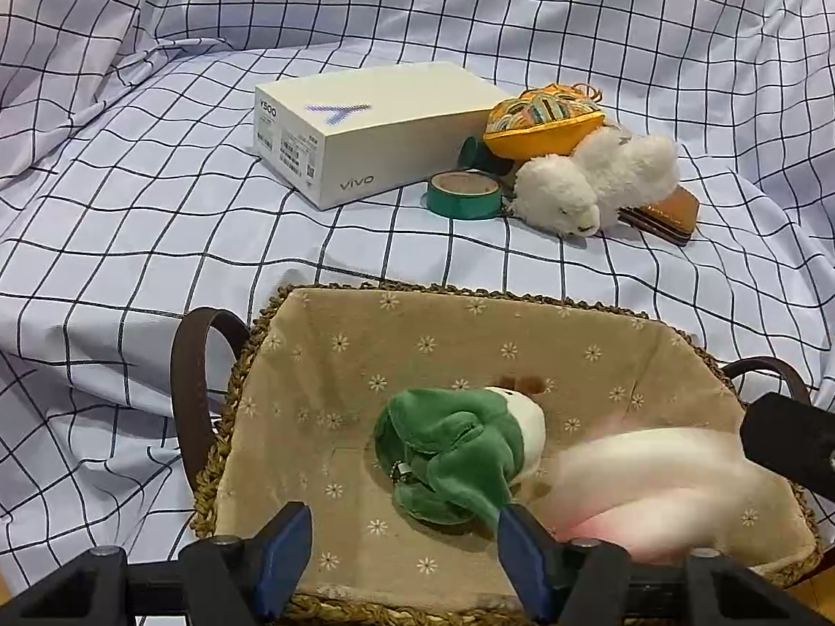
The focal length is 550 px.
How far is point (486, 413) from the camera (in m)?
0.256
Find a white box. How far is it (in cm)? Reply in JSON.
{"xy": [365, 132], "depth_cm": 29.1}
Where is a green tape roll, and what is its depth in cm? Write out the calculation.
Pixel: (459, 194)
Edges: (426, 195), (501, 195)
Span in pixels = 501 - 426 = 75 px
Physical span ≈ 4.7 cm
Distance from the camera = focal length * physical span / span in pixels = 550 * 4.7 / 75 = 34.5 cm
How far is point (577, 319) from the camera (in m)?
0.286
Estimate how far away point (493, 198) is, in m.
0.318
